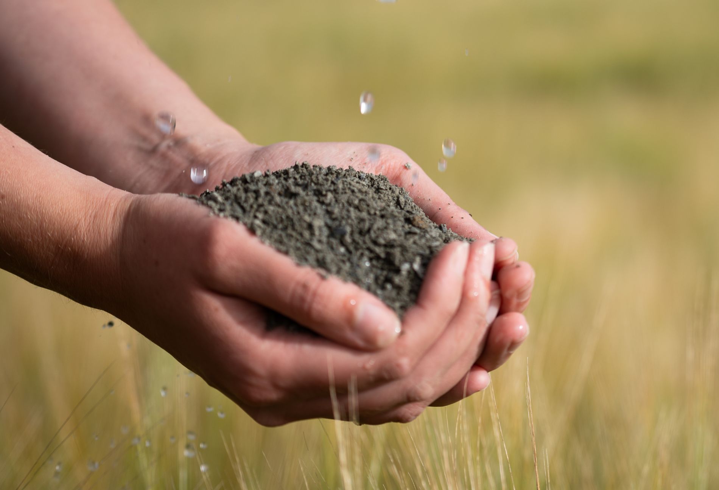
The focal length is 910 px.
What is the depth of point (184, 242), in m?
0.36
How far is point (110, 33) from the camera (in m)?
0.55
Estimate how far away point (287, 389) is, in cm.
36.0
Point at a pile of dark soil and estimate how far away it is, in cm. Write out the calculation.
Location: (338, 225)
Edges: (206, 191), (431, 258)
Size in pixels = sqrt((431 - 206)**2 + (258 - 191)**2) = 235 px
Actual size ~ 10.0 cm
Distance = focal length * actual size / size in pixels = 910 * 10.0 / 235 = 38.7 cm
